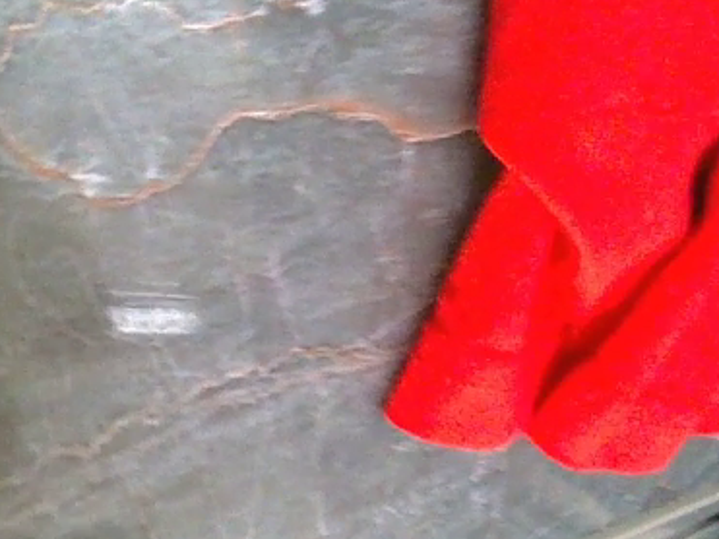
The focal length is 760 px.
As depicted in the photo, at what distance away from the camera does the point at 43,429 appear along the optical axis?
0.099m

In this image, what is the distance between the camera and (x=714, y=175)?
171 mm

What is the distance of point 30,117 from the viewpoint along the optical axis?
3.36 inches

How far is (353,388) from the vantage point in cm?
14.1

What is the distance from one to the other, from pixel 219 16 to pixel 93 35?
17mm

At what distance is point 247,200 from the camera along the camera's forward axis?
11.0 centimetres

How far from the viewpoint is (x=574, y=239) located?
0.475 ft

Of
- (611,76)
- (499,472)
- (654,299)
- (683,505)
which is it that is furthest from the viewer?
(683,505)

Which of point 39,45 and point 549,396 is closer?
point 39,45

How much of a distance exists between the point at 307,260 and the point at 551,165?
47 millimetres

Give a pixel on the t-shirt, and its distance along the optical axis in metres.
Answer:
(644, 146), 0.147 metres

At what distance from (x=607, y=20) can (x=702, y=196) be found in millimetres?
55

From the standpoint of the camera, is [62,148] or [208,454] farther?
[208,454]

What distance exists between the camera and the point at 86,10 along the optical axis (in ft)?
0.283

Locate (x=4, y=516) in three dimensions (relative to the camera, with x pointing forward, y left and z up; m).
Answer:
(0.099, 0.049, -0.034)

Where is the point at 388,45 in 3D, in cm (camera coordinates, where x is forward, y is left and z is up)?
(11.9, -0.4, 3.4)

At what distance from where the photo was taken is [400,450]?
0.521 ft
